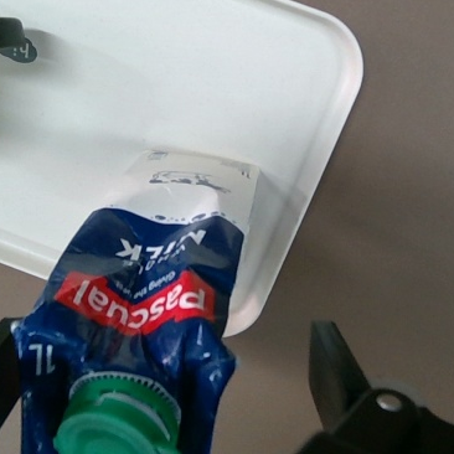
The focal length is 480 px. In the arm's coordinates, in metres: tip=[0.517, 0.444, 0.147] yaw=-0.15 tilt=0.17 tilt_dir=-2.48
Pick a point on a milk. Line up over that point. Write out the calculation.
Milk: pixel (148, 330)
Spot straight below the gripper: (173, 332)
Gap right in the picture ≈ -0.003 m
Gap up in the picture ≈ 0.015 m
Picture right, in the arm's axes = (cos(yaw), sin(yaw)) = (cos(-0.15), sin(-0.15)) = (0.989, -0.149)
Picture up, in the arm's axes = (-sin(yaw), cos(yaw)) = (0.149, 0.989)
Move = gap right × picture right + gap up × picture up = -0.003 × (0.989, -0.149) + 0.015 × (0.149, 0.989) = (-0.001, 0.015) m
New position = tip + move = (0.517, 0.444) + (-0.001, 0.015) = (0.516, 0.459) m
Distance to move = √((-0.001)² + 0.015²) = 0.015 m
Lined up before the move (within 0.02 m)? 0.015 < 0.02, so yes
